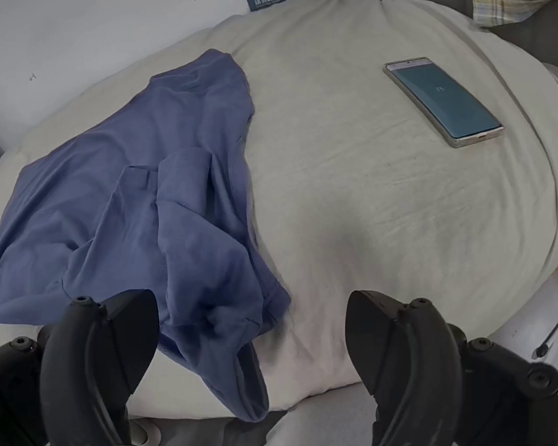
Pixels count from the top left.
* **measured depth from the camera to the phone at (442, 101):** 211 mm
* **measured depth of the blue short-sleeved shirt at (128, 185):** 214 mm
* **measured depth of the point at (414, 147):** 196 mm
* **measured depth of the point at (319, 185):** 200 mm
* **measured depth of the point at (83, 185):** 277 mm
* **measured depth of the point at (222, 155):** 229 mm
